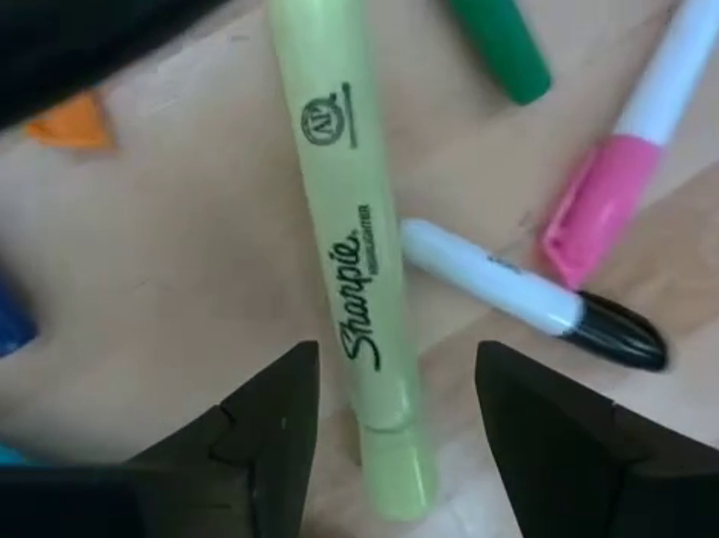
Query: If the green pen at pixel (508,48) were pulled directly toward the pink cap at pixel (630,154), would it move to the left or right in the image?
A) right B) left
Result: A) right
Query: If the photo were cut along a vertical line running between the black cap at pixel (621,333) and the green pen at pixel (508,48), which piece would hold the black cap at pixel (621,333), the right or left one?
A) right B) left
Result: A) right
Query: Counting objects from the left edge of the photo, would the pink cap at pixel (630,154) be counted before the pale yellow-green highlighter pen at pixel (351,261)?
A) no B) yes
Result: A) no
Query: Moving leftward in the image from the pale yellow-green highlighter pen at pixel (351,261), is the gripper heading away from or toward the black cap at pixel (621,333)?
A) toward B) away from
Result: B) away from
